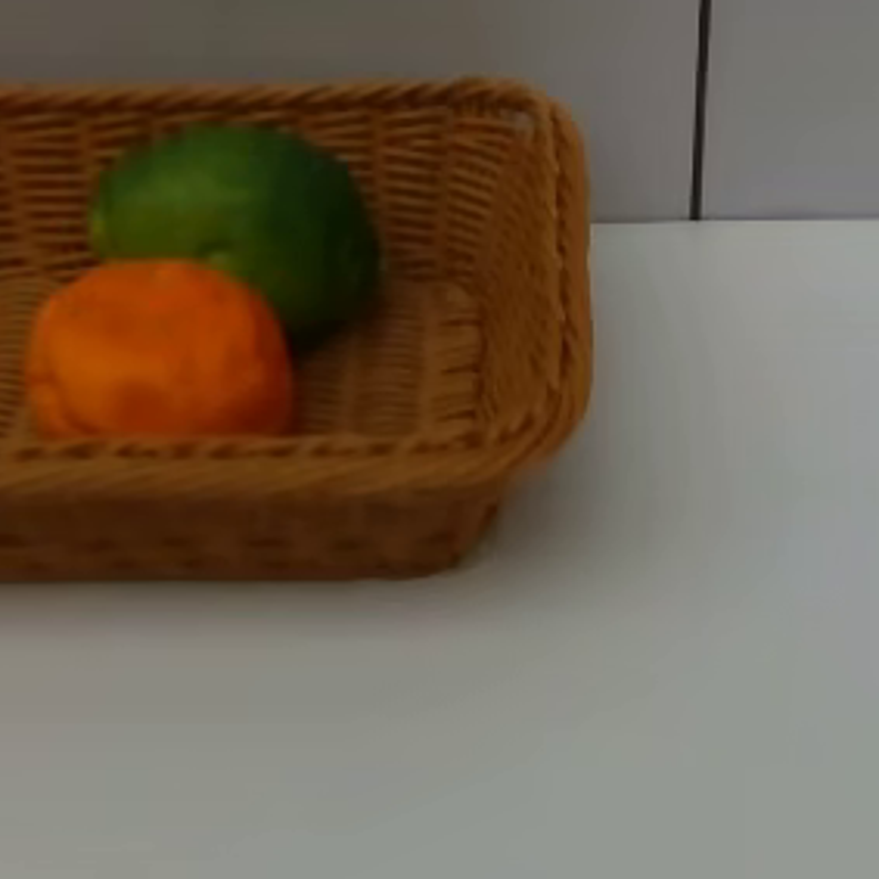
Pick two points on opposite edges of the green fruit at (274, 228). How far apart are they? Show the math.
Real size ~ 8.6 cm
Endpoints: (119, 161), (376, 272)
Size in the image = sqrt((376 - 119)**2 + (272 - 161)**2) = 280 px
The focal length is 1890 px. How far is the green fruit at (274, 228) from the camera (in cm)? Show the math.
Depth = focal length * real size / size in the image = 1890 * 8.6 / 280 = 58.0 cm
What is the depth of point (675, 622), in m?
0.551
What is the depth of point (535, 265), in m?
0.582
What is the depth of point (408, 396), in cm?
62.0
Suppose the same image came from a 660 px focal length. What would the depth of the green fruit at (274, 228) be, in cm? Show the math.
Depth = focal length * real size / size in the image = 660 * 8.6 / 280 = 20.3 cm
